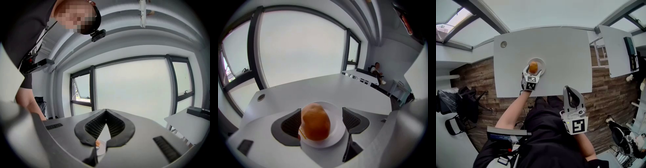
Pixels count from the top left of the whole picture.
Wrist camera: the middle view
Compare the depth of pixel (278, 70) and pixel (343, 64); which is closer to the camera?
Between pixel (278, 70) and pixel (343, 64), the lens is nearest to pixel (278, 70).

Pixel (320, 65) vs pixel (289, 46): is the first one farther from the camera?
yes

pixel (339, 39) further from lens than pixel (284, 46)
yes

